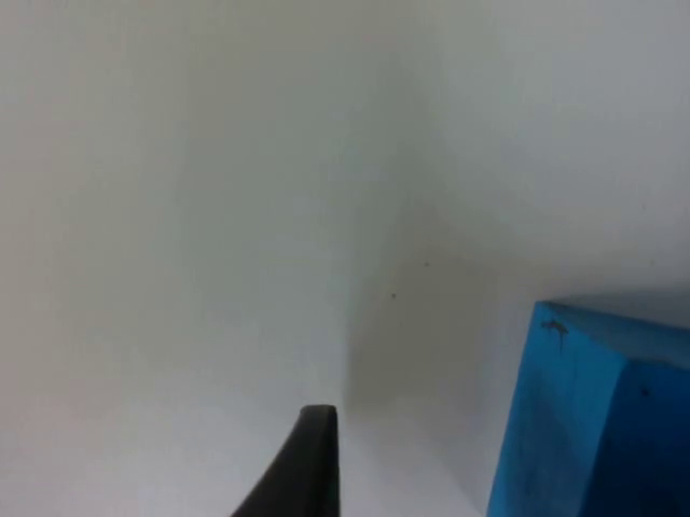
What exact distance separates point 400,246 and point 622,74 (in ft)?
0.179

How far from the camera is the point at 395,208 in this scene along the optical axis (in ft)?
0.445

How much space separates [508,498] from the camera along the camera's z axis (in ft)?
0.413

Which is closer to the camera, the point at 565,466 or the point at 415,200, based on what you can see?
the point at 565,466

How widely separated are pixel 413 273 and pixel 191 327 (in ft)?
0.159

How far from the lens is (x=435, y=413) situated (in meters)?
0.139

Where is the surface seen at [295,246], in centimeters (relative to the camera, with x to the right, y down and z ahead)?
(-1.1, -0.5, 13.7)

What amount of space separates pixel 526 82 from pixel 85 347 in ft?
0.349

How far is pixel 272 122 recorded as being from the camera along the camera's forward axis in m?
0.135

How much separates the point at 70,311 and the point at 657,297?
4.78 inches

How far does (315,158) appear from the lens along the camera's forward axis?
13.5cm

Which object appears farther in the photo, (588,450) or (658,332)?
(658,332)

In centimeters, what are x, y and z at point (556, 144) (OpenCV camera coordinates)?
(4.1, -2.5, 13.2)

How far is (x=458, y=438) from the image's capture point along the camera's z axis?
140 millimetres

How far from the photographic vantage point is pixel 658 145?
5.17 inches

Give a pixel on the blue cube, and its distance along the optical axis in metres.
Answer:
[588, 414], 0.096 metres

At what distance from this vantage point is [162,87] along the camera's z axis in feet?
0.445

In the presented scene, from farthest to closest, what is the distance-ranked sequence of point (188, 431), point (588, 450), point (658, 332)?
point (188, 431)
point (658, 332)
point (588, 450)
